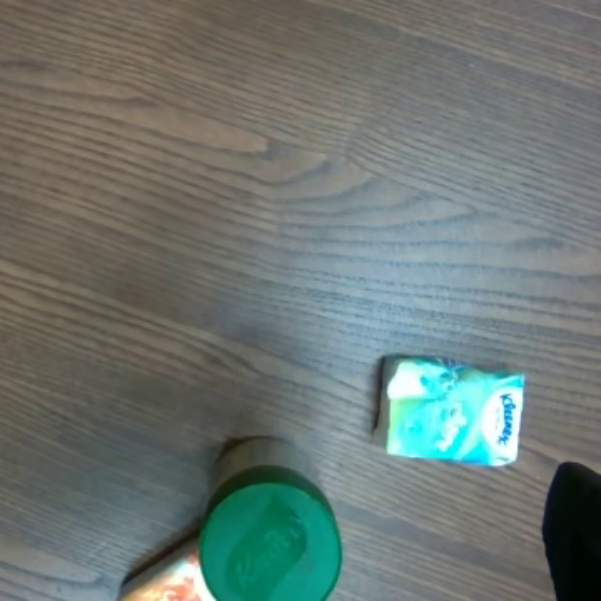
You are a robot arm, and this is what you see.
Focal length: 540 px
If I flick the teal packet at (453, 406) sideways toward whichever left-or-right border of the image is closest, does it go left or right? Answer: right
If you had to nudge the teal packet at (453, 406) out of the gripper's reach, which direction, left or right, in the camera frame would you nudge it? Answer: right
